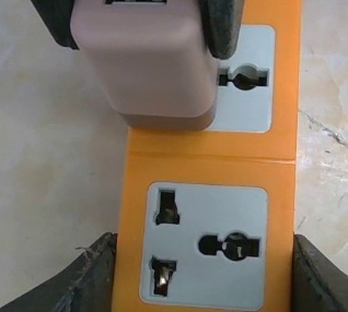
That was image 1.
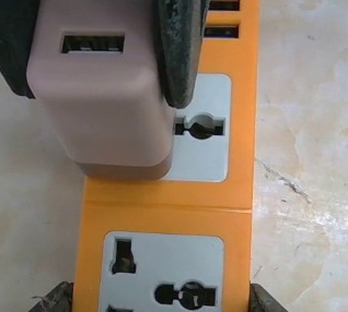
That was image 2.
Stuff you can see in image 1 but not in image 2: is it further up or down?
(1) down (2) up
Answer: 1
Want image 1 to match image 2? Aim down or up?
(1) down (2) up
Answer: 2
